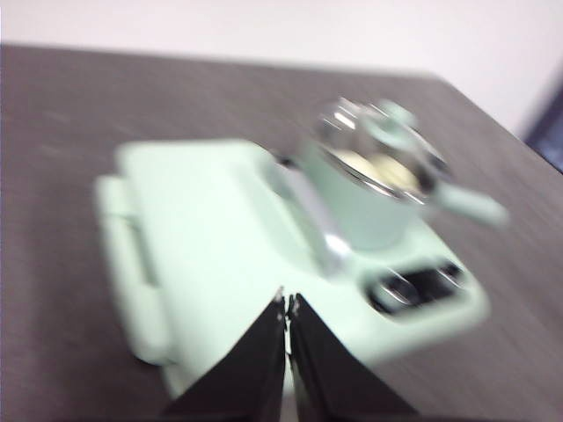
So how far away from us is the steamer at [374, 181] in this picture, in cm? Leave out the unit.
37.9
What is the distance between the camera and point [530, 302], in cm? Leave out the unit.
54.4
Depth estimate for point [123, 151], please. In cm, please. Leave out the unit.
52.3
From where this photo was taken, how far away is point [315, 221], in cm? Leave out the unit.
34.9
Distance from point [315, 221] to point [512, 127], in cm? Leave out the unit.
147.5
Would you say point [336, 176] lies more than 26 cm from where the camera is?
Yes
